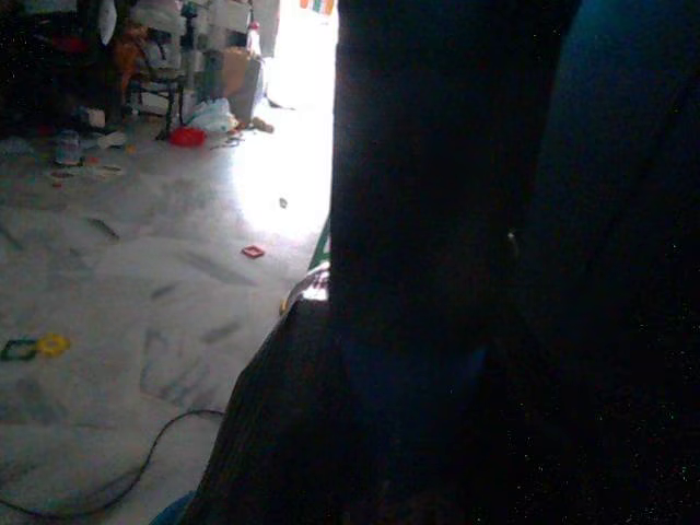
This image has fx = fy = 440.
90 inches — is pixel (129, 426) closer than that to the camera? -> yes
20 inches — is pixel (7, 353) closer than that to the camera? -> no
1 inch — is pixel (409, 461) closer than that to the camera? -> no
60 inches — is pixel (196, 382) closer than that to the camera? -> yes
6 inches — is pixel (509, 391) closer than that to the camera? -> yes
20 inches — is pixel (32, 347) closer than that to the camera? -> no
